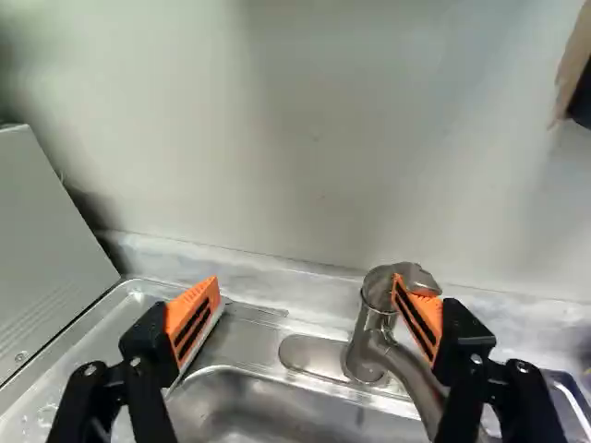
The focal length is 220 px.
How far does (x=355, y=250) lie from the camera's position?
35.8 centimetres

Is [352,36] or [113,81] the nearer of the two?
[352,36]

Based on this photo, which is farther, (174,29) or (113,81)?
(113,81)

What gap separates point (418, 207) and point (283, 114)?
0.212 metres

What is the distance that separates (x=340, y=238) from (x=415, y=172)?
0.142m

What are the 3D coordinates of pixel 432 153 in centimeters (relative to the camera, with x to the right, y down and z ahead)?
(14.8, -9.1, 25.6)

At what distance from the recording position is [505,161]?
0.795 ft

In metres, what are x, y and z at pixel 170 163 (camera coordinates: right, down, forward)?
(-0.215, -0.107, 0.344)

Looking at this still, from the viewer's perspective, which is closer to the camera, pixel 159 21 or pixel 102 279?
pixel 159 21

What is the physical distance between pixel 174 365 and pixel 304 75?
284mm

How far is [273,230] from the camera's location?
372 mm

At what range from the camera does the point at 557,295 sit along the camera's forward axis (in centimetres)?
31.9

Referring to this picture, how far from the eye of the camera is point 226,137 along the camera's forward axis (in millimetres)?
300

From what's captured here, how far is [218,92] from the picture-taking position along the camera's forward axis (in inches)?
10.65

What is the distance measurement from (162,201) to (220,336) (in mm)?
261

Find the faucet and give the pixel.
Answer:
(369,338)

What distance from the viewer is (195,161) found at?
1.090 feet

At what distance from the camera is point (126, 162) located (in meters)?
0.363
